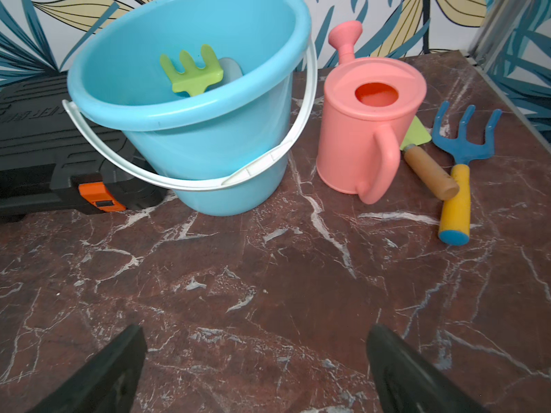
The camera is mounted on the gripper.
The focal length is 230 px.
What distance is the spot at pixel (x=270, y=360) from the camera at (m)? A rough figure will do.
About 0.23 m.
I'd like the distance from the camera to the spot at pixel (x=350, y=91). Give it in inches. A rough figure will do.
9 in.
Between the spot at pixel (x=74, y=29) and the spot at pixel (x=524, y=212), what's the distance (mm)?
I'd say 771 mm.
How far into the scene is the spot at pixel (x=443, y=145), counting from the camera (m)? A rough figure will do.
It's 0.34 m away.
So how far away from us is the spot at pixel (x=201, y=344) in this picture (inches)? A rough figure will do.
The spot at pixel (x=201, y=344) sits about 9 in away.
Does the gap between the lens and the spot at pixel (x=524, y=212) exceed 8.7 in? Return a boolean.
True
